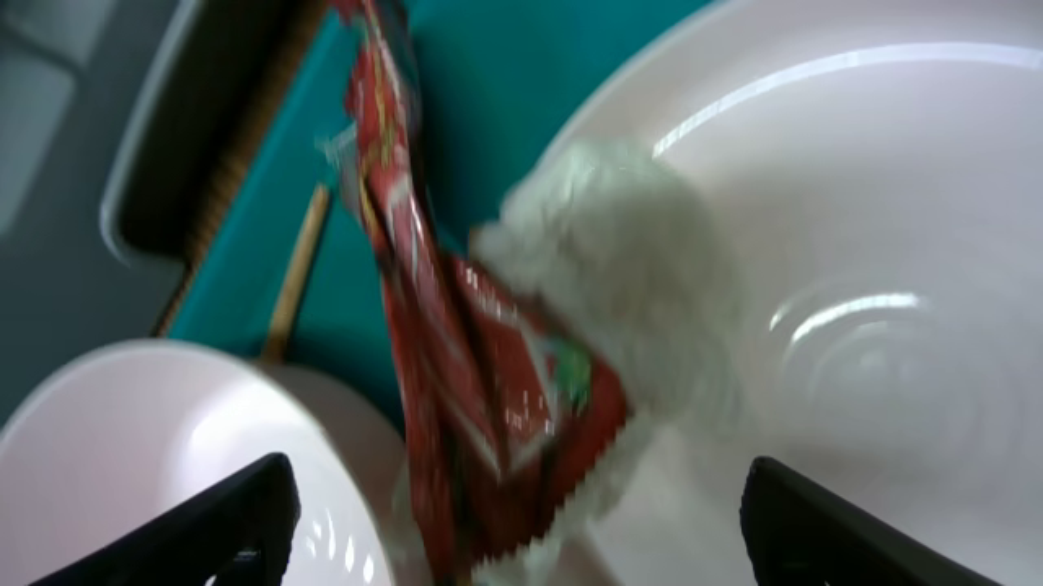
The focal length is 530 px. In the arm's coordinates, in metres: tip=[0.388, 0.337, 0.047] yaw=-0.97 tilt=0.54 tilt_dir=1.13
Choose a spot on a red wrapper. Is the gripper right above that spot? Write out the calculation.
Red wrapper: at (512, 397)
Going straight down, the gripper lands at: (517, 482)
Gap right in the picture: about -0.001 m
Gap up in the picture: about 0.016 m
Picture right, in the arm's axes = (cos(yaw), sin(yaw)) = (cos(-0.97), sin(-0.97)) = (0.565, -0.825)
Picture up, in the arm's axes = (-sin(yaw), cos(yaw)) = (0.825, 0.565)
Move = gap right * picture right + gap up * picture up = -0.001 * (0.565, -0.825) + 0.016 * (0.825, 0.565) = (0.013, 0.010) m
Target = tip + move = (0.388, 0.337) + (0.013, 0.010) = (0.401, 0.347) m
Length of the move = sqrt(0.013^2 + 0.010^2) = 0.016 m
Lined up (within 0.02 m)? 0.016 < 0.02, so yes
